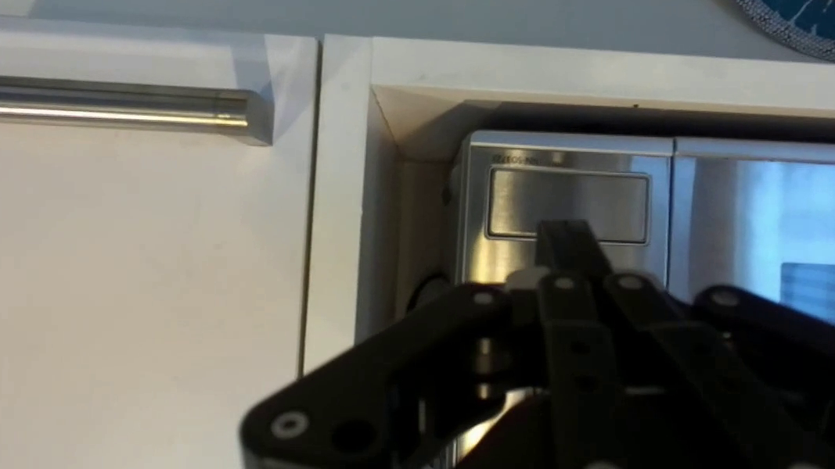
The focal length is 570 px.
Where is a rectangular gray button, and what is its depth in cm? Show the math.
Location: (541, 204)
Opposite edges: (488, 201), (648, 209)
Span in the image = √((648 − 488)² + (209 − 201)²) = 160 px
True span ≈ 6.6 cm
Depth = focal length × true span / span in the image = 570 × 6.6 / 160 = 23.5 cm
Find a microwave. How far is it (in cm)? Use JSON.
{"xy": [797, 236], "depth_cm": 24.0}
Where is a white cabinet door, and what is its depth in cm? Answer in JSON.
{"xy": [125, 251], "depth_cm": 22.2}
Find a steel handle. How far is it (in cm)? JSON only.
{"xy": [109, 111], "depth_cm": 20.0}
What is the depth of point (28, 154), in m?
0.223
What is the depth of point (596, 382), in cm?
8.8
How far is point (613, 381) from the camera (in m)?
0.088
